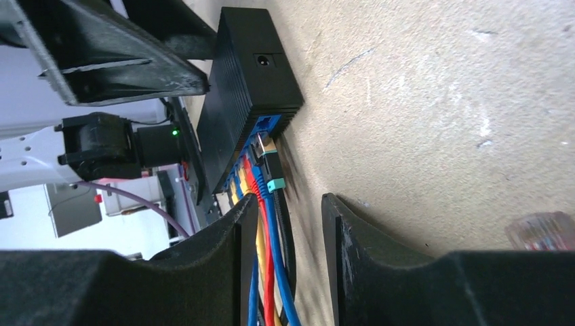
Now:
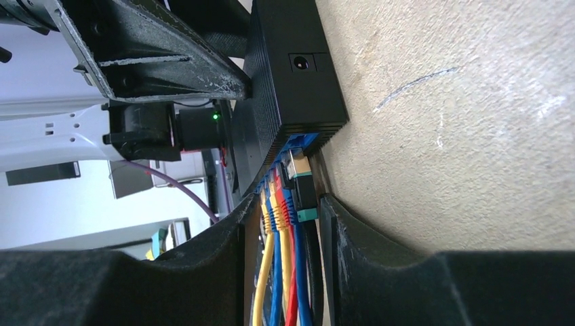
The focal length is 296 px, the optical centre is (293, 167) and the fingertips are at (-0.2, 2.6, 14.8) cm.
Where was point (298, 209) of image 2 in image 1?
[268, 181]
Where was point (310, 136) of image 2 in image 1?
[274, 119]
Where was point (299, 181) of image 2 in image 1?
[267, 157]
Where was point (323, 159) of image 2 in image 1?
[285, 141]
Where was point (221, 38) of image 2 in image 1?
[179, 43]
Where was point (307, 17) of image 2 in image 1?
[265, 27]
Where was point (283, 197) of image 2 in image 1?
[253, 178]
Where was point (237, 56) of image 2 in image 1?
[195, 58]
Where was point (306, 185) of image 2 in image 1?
[274, 160]
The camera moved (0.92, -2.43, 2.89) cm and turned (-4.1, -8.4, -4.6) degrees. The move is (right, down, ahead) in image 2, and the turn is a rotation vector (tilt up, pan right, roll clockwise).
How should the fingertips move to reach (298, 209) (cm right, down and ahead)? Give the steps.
In image 1: (268, 181)
Lens distortion: small
With the camera's turn undone = (268, 181) rotated by (4.1, 8.4, 4.6) degrees = (311, 159)
Parallax in y = 159 - 209 = -50 px
Pixels from centre = 159 - 167 = -8 px
Depth = (focal length * move down - pixels from centre * move ahead) / parallax = (296 * (-2.43) - (-8) * 2.89) / (-50) = (-719.28 - (-23.12)) / (-50) = -696.16 / (-50) = 13.9 cm
Right of the camera = (x - centre x) * depth / focal length = (298 - 293) * 13.9 / 296 = 0.2 cm
Down from the camera = (y - centre y) * depth / focal length = (209 - 167) * 13.9 / 296 = 2.0 cm
Offset = (right, down, depth) - fingertips = (0.2, 2.0, 13.9) - (-0.2, 2.6, 14.8) = (0.4, -0.6, -0.9) cm
Would the fingertips close on that exact spot? maybe
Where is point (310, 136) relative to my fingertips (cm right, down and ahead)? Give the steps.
In image 1: (274, 119)
Lens distortion: small
With the camera's turn undone = (274, 119) rotated by (4.1, 8.4, 4.6) degrees = (322, 97)
Parallax in y = 97 - 136 = -39 px
Pixels from centre = 97 - 167 = -70 px
Depth = (focal length * move down - pixels from centre * move ahead) / parallax = (296 * (-2.43) - (-70) * 2.89) / (-39) = (-719.28 - (-202.3)) / (-39) = -516.98 / (-39) = 13.3 cm
Right of the camera = (x - centre x) * depth / focal length = (310 - 293) * 13.3 / 296 = 0.8 cm
Down from the camera = (y - centre y) * depth / focal length = (136 - 167) * 13.3 / 296 = -1.4 cm
Offset = (right, down, depth) - fingertips = (0.8, -1.4, 13.3) - (-0.2, 2.6, 14.8) = (1.0, -4.0, -1.5) cm
Would the fingertips close on that exact spot? no
